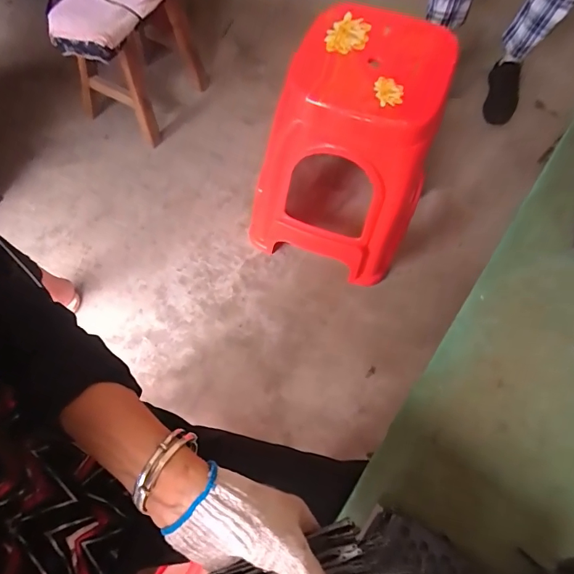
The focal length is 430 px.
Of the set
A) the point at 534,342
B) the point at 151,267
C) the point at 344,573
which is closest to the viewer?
the point at 344,573

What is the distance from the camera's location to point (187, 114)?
150.7cm

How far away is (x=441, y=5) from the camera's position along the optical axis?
1.32 metres

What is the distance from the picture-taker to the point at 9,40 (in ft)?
5.29

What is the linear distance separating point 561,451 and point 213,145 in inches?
49.77

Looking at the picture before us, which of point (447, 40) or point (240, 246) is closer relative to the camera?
point (447, 40)

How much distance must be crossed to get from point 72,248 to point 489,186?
124.5 cm

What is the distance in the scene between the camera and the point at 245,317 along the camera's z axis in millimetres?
1147

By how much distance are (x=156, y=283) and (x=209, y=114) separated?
25.98 inches

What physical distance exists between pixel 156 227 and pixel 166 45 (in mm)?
595

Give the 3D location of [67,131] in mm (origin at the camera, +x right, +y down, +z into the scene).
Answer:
(-721, -502, 1417)

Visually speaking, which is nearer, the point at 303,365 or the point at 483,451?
the point at 483,451

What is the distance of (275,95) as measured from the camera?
1.51m

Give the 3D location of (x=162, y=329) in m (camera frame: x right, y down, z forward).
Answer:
(-0.334, 0.115, 1.119)

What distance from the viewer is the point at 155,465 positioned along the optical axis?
27.8 centimetres

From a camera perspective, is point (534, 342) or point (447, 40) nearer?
point (534, 342)

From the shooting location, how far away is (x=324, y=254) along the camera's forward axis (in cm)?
114.7

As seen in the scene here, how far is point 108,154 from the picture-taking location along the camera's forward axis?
55.31 inches

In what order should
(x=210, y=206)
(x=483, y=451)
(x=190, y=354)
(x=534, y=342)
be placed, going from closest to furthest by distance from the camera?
(x=483, y=451) < (x=534, y=342) < (x=190, y=354) < (x=210, y=206)

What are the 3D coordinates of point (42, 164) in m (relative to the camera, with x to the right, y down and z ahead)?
(-0.772, -0.382, 1.347)

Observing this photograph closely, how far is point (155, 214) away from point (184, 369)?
0.51 meters

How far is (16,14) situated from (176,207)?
1.01 meters

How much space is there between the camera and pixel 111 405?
30.3 cm
